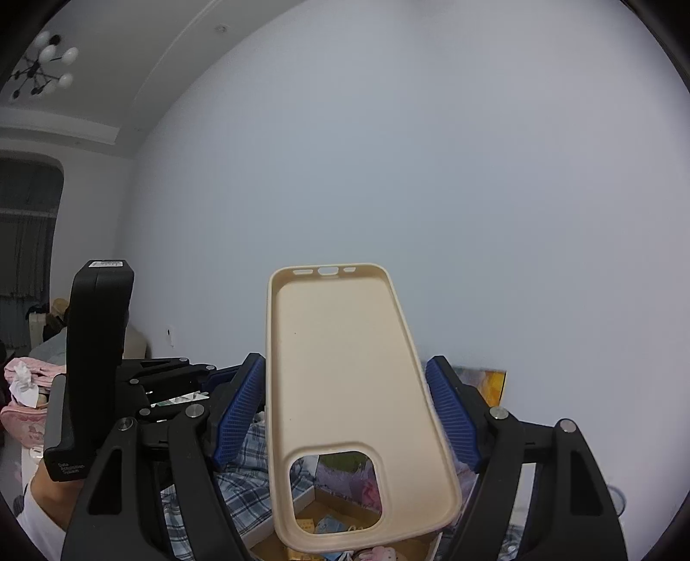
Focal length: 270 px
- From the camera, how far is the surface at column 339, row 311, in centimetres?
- roughly 14.0 centimetres
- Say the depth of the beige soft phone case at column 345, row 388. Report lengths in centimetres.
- roughly 11.3 centimetres
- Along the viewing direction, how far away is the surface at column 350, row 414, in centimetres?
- roughly 10.5 centimetres
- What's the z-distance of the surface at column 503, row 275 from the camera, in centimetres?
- roughly 36.5 centimetres
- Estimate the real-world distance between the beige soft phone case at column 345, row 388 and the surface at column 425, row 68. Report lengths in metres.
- roughly 0.663 metres
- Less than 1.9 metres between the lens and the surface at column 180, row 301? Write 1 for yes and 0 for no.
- 1
